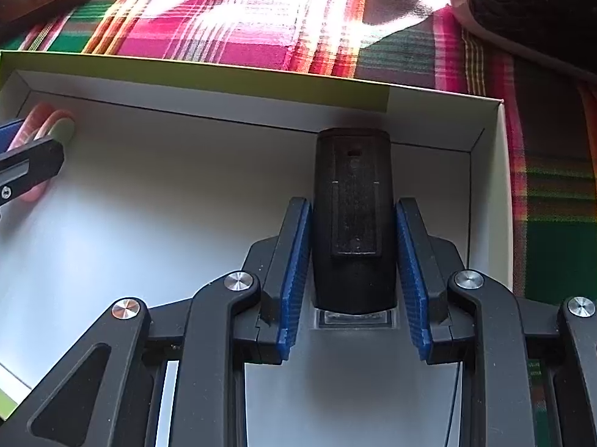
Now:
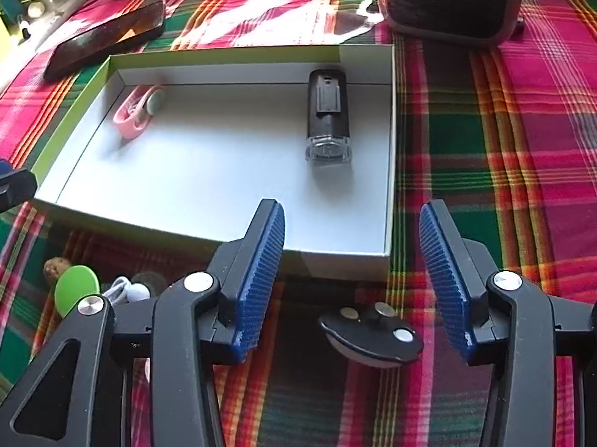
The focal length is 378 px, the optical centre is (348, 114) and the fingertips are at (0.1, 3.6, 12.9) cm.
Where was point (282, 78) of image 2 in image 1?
[272, 119]
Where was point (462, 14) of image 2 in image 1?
[591, 36]
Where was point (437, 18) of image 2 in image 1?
[548, 30]
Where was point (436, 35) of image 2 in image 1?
[539, 57]
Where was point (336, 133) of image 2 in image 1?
[372, 296]
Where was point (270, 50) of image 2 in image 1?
[260, 74]
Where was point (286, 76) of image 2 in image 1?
[281, 117]
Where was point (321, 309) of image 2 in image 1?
out of view
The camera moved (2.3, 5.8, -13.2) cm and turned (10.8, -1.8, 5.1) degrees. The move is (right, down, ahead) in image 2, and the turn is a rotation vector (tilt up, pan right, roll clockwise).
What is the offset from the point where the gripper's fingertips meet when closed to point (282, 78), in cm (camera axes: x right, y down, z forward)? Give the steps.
In image 1: (272, 119)
Lens distortion: small
With the camera's turn undone = (272, 119) rotated by (-10.8, 1.8, -5.1) degrees = (287, 197)
Parallax in y = 197 - 78 = 119 px
Pixels from centre = 197 - 114 = 83 px
Depth = (focal length * move down - pixels from centre * move ahead) / parallax = (378 * 5.8 - 83 * (-13.2)) / 119 = (2192.4 - (-1095.6)) / 119 = 3288 / 119 = 27.6 cm
Right of the camera = (x - centre x) * depth / focal length = (282 - 348) * 27.6 / 378 = -4.8 cm
Down from the camera = (y - centre y) * depth / focal length = (78 - 114) * 27.6 / 378 = -2.6 cm
From the fingertips = (right, down, depth) - fingertips = (-4.8, -2.6, 27.6) - (0.1, 3.6, 12.9) = (-4.9, -6.2, 14.7) cm
Would the fingertips close on that exact spot? no
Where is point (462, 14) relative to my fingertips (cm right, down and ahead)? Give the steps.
In image 1: (591, 36)
Lens distortion: too large to triangulate
Depth: about 26.9 cm
Right of the camera: about 8.6 cm
Down from the camera: about -7.6 cm
From the fingertips = (right, down, depth) - fingertips = (8.6, -7.6, 26.9) - (0.1, 3.6, 12.9) = (8.5, -11.2, 14.0) cm
Would the fingertips close on that exact spot? no
